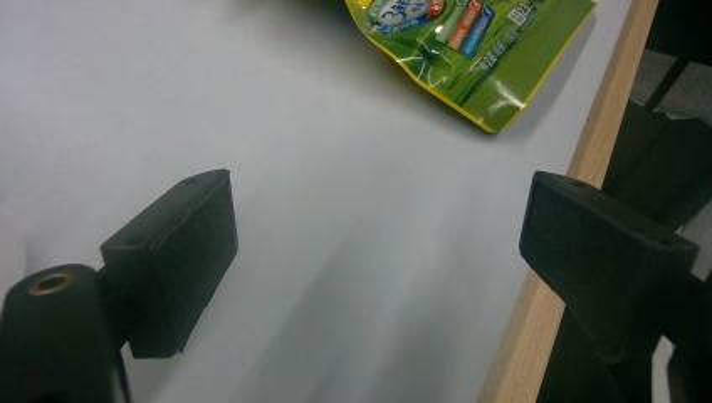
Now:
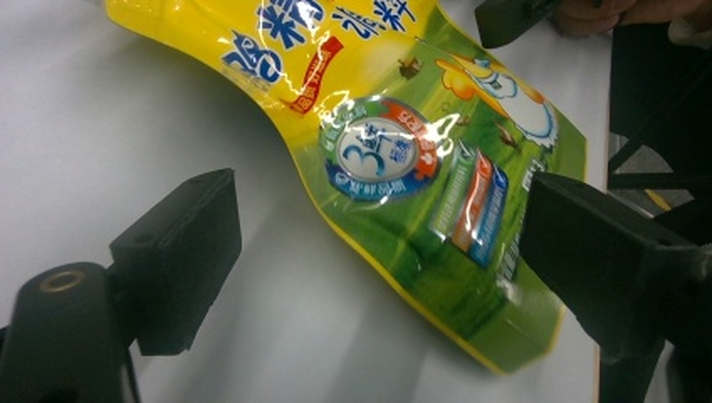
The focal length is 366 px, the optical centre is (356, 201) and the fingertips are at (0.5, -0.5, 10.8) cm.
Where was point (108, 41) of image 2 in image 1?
out of view
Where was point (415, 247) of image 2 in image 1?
[423, 52]
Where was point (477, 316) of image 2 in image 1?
[466, 88]
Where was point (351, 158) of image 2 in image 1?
[387, 17]
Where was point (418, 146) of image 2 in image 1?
[431, 3]
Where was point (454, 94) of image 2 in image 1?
out of view
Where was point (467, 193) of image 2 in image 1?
[460, 20]
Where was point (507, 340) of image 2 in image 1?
[489, 102]
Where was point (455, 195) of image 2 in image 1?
[452, 21]
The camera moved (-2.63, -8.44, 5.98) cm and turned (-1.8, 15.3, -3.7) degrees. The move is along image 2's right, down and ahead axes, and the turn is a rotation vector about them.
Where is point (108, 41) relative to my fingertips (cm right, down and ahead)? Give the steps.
Match in image 1: out of view, so can't triangulate
Depth by eye ≈ 13.3 cm
Right of the camera = (x - centre x) · depth / focal length = (108 - 356) · 13.3 / 366 = -9.0 cm
Down from the camera = (y - centre y) · depth / focal length = (41 - 201) · 13.3 / 366 = -5.8 cm
Offset = (right, down, depth) - fingertips = (-9.0, -5.8, 13.3) - (0.5, -0.5, 10.8) = (-9.5, -5.3, 2.5) cm
Between the fingers? no
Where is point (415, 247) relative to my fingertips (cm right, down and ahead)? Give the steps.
Match in image 1: (423, 52)
Lens distortion: small
With the camera's turn undone = (423, 52) rotated by (1.8, -15.3, 3.7) degrees = (335, 42)
Parallax in y = 42 - 247 = -205 px
Pixels from centre = 42 - 201 = -159 px
Depth = (focal length · move down - pixels from centre · move ahead) / parallax = (366 · (-8.44) - (-159) · 5.98) / (-205) = (-3089.04 - (-950.82)) / (-205) = -2138.22 / (-205) = 10.4 cm
Right of the camera = (x - centre x) · depth / focal length = (415 - 356) · 10.4 / 366 = 1.7 cm
Down from the camera = (y - centre y) · depth / focal length = (247 - 201) · 10.4 / 366 = 1.3 cm
Offset = (right, down, depth) - fingertips = (1.7, 1.3, 10.4) - (0.5, -0.5, 10.8) = (1.2, 1.8, -0.4) cm
Between the fingers? maybe
